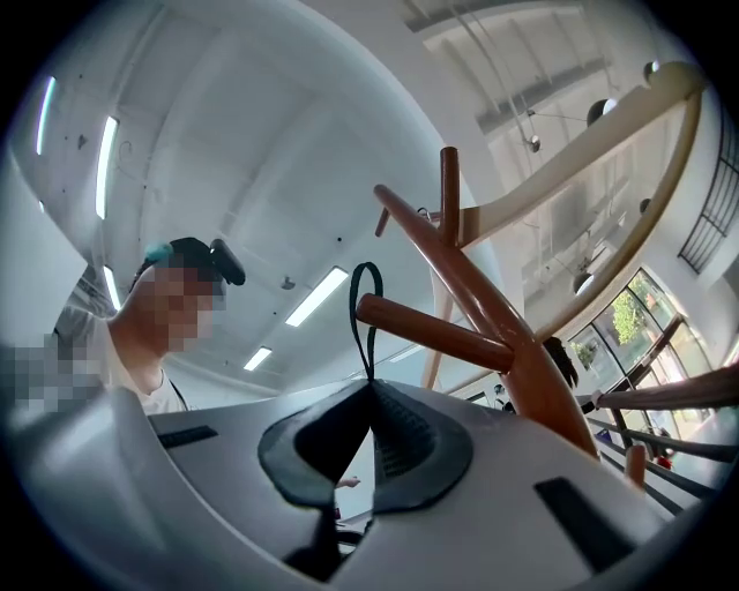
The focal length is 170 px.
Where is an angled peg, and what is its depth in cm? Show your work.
Pixel: (439, 336)
Edges: (430, 347), (440, 319)
Size in pixels = √((440 - 430)² + (347 - 319)²) = 30 px
True size ≈ 1.6 cm
Depth = focal length × true size / size in pixels = 170 × 1.6 / 30 = 9.1 cm
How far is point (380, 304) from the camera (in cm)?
10.6
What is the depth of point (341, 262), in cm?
285.2
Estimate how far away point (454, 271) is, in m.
0.13
